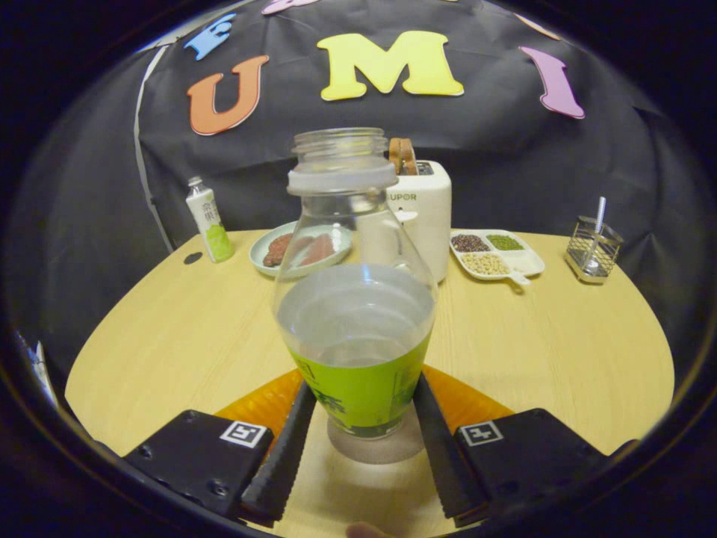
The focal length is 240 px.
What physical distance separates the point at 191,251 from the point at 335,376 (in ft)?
2.095

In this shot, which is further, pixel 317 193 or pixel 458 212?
pixel 458 212

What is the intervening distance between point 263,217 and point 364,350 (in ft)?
2.129

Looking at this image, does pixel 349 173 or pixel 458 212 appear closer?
pixel 349 173

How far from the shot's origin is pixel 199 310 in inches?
12.68

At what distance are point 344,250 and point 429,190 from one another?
190mm

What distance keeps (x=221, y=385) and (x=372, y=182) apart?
0.268m

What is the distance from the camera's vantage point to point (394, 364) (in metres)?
0.081

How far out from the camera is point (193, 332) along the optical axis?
27.7cm

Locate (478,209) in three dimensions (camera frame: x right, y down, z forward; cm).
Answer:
(29.0, -16.8, 51.8)

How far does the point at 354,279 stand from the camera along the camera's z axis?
3.06 inches

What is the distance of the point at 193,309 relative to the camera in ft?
1.065

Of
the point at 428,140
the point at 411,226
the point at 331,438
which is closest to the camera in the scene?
the point at 331,438

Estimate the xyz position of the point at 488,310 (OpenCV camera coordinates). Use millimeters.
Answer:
(161, 59, 265)

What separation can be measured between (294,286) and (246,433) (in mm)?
68

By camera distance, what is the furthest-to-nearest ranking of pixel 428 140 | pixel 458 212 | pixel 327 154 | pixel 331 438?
pixel 458 212 → pixel 428 140 → pixel 331 438 → pixel 327 154

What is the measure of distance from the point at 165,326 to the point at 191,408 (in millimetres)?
197

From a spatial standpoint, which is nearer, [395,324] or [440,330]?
[395,324]

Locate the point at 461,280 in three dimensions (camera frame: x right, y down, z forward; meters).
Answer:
(0.146, 0.018, 0.319)

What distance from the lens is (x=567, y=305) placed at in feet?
0.790

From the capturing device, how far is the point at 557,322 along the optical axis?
22.3 cm

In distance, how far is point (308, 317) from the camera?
78 millimetres

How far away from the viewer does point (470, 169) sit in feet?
1.529
